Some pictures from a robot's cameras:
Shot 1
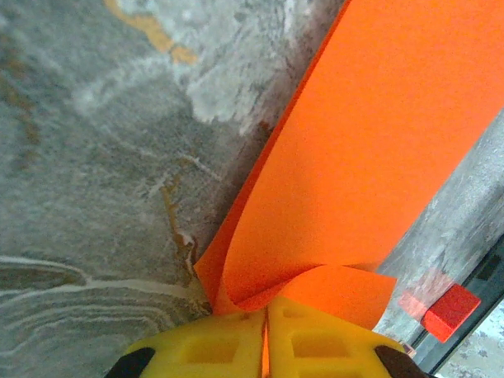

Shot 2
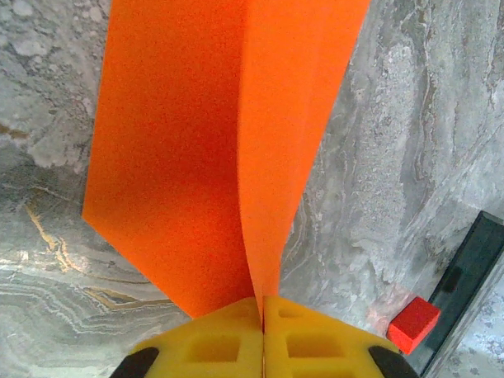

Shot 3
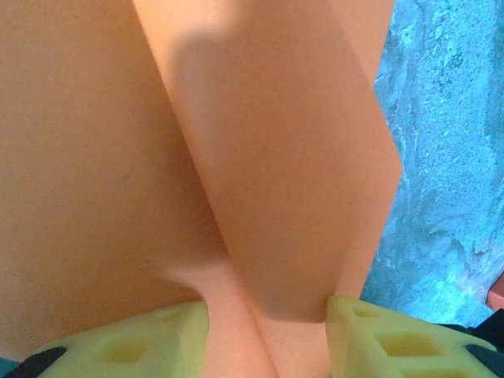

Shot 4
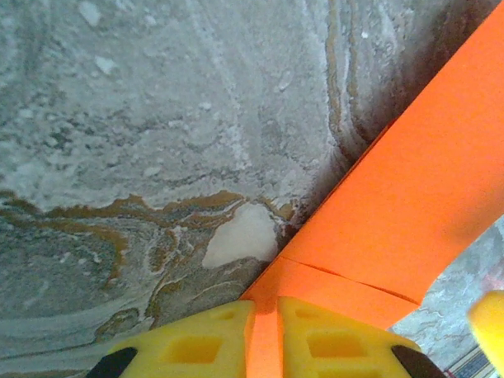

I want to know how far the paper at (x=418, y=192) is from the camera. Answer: ~10.4 centimeters
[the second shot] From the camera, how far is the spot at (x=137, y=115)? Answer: ~9.2 centimeters
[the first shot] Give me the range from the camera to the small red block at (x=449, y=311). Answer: ~34.3 centimeters
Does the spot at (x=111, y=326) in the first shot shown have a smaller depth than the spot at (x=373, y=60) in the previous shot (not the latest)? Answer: yes
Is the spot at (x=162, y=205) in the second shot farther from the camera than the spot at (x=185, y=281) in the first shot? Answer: yes
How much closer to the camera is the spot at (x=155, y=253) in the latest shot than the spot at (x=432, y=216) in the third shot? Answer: 9.2 centimeters
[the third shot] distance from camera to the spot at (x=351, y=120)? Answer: ~8.3 centimeters
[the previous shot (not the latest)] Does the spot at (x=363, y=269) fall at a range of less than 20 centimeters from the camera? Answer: yes
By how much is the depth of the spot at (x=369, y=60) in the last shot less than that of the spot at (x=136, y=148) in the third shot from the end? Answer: 2.1 centimeters
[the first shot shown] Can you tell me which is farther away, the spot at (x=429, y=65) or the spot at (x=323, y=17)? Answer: the spot at (x=429, y=65)
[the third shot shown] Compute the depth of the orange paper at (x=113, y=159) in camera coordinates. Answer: ~6.4 centimeters
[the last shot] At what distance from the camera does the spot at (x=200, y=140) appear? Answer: ~6.2 centimeters
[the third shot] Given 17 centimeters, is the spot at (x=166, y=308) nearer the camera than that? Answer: yes
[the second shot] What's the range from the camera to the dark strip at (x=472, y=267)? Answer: ~41.7 centimeters
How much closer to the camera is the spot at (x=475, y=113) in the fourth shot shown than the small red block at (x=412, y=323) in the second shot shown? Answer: 26.3 centimeters
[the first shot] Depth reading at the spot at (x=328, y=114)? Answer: ~6.3 centimeters
